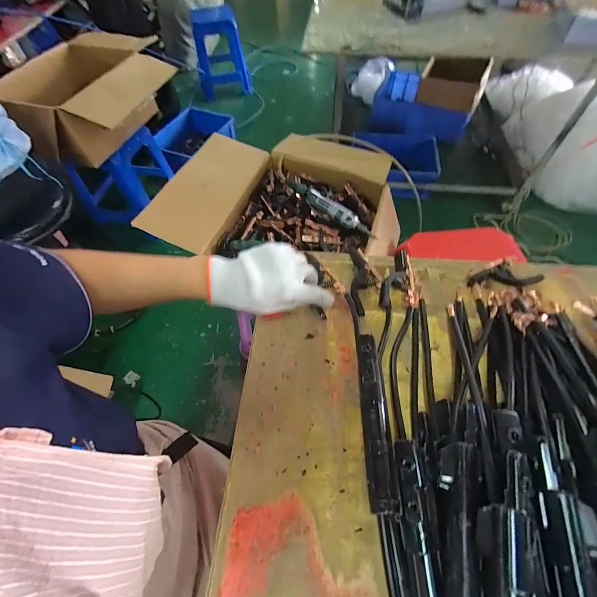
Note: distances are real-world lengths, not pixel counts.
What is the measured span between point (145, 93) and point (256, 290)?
123.7cm

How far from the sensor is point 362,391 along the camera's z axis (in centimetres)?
35.2

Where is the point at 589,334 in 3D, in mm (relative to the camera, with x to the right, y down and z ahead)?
(414, 51, 429)

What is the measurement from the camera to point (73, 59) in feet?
4.191

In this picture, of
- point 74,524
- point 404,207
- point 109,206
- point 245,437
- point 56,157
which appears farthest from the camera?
point 404,207

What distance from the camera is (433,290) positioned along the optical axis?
0.472 meters

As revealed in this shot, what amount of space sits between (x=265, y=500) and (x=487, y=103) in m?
2.430

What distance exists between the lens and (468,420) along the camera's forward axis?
0.304 meters

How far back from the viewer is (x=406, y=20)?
1061 mm

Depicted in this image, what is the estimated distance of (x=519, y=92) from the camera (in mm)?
1645

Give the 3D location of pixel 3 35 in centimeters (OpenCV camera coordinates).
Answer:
(-113.4, -101.1, 115.8)

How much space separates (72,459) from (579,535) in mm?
372

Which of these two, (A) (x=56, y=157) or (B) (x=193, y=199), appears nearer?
(B) (x=193, y=199)

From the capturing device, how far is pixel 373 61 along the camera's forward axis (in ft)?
6.521

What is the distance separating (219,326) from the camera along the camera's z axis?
4.249 feet

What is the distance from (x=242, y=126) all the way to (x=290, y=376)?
246.4 cm

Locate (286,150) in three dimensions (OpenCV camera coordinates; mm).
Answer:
(-35, -422, 863)

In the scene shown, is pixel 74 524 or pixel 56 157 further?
pixel 56 157

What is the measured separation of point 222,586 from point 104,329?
1248 millimetres

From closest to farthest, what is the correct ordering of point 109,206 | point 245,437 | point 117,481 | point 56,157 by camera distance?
point 117,481, point 245,437, point 56,157, point 109,206

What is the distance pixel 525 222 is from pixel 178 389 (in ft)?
5.975

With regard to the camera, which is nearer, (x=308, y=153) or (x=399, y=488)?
(x=399, y=488)

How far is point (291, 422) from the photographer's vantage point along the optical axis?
382 millimetres
